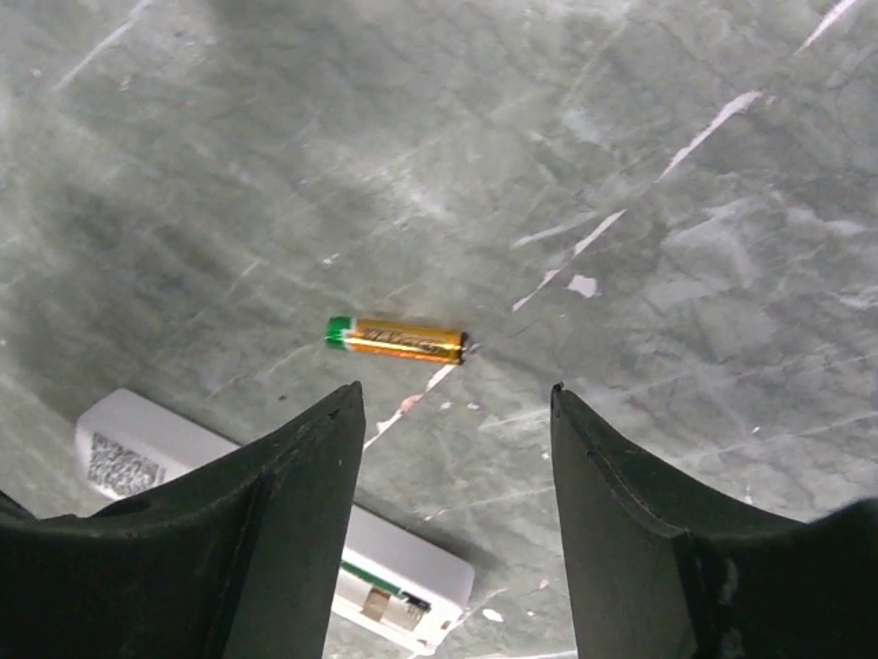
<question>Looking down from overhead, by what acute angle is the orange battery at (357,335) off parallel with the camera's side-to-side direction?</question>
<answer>1°</answer>
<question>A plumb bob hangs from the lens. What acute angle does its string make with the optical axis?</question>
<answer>30°</answer>
